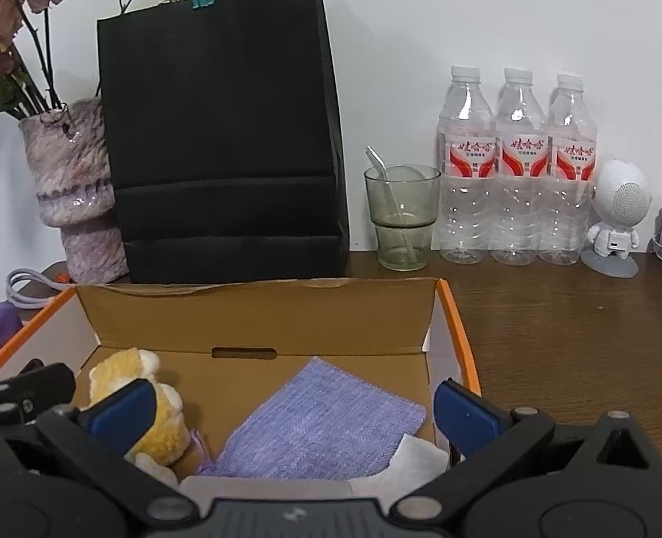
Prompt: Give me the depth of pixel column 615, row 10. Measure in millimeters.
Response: I'd estimate 366 mm.

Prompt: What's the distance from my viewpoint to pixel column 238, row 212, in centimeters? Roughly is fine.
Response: Its depth is about 43 cm.

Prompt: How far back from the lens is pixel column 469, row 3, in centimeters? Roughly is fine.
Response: 40 cm from the camera.

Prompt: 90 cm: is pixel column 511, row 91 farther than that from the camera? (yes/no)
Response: No.

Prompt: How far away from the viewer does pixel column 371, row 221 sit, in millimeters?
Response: Its depth is about 489 mm.

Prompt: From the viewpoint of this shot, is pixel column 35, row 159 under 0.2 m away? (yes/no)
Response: No.

